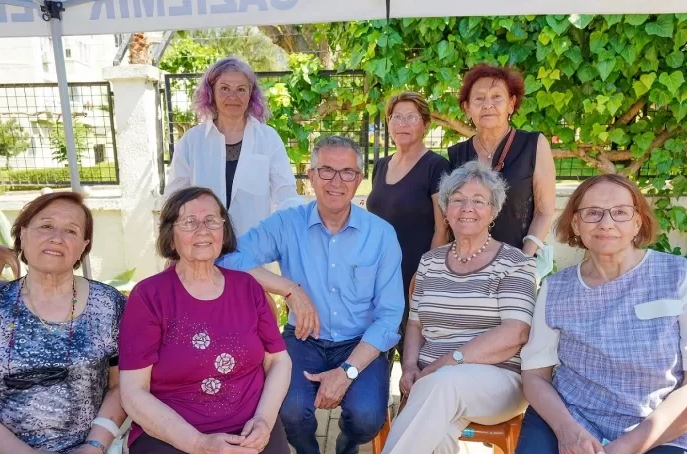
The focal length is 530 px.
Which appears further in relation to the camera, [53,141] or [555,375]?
[53,141]

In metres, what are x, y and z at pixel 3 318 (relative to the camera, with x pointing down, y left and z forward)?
(0.30, 1.11, 1.73)

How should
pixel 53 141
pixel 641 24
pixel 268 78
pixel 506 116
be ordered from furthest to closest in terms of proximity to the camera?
pixel 53 141, pixel 268 78, pixel 641 24, pixel 506 116

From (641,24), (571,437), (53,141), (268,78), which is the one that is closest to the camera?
(571,437)

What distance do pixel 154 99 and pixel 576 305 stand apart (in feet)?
16.3

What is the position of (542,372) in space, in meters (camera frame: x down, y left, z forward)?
(0.56, -0.76, 2.01)

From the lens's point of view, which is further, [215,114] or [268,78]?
[268,78]

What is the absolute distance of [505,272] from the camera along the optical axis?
2.23 metres

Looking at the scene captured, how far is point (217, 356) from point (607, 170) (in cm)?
445

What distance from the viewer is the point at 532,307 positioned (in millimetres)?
2176

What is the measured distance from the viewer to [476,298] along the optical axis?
223cm

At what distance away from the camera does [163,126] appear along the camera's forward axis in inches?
231

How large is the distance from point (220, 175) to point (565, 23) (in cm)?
321

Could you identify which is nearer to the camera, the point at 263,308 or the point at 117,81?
the point at 263,308

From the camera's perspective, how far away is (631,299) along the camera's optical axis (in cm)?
185

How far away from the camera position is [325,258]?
8.07ft

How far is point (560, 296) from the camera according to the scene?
1.99 metres

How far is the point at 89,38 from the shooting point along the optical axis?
77.8ft

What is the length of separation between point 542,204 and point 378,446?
1.46 metres

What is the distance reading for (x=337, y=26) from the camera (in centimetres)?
511

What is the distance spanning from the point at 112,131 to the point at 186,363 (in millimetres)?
4624

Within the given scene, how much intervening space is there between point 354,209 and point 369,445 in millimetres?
1379

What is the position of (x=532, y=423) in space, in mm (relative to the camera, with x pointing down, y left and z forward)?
(722, -694, 1926)
